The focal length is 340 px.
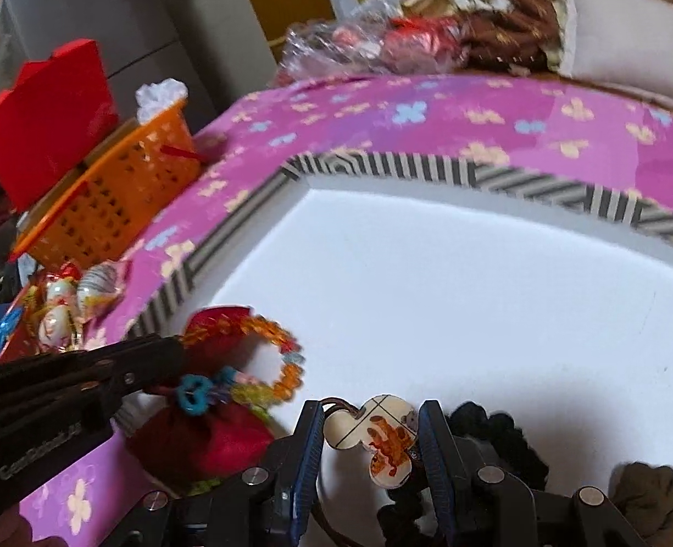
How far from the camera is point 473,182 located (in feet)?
0.625

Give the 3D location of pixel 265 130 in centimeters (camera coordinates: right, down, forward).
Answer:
(-11.3, -22.5, 49.0)

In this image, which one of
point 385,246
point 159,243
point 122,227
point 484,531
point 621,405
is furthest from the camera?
point 122,227

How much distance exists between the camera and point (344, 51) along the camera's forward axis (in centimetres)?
69.6

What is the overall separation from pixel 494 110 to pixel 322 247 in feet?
0.902

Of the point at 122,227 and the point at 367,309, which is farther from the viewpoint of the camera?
the point at 122,227

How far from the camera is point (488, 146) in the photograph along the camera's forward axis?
0.892 feet

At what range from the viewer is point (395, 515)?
9.5cm

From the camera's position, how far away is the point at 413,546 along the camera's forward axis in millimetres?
85

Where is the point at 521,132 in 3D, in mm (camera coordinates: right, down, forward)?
(176, -147, 279)

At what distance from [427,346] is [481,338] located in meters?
0.026

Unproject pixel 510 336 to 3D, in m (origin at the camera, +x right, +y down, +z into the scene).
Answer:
(0.079, 0.027, 0.138)

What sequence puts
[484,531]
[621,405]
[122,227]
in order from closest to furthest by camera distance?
[484,531], [621,405], [122,227]

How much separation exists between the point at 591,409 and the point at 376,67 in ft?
2.419

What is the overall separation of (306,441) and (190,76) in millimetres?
1382

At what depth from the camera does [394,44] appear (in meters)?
0.618

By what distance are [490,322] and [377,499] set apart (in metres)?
0.095

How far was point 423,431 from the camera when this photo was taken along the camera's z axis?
9.9cm

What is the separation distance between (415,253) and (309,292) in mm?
67

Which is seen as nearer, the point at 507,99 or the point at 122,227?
the point at 507,99

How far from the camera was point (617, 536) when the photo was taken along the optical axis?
3.5cm

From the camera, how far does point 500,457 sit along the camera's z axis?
97 mm

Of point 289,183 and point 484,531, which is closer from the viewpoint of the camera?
point 484,531
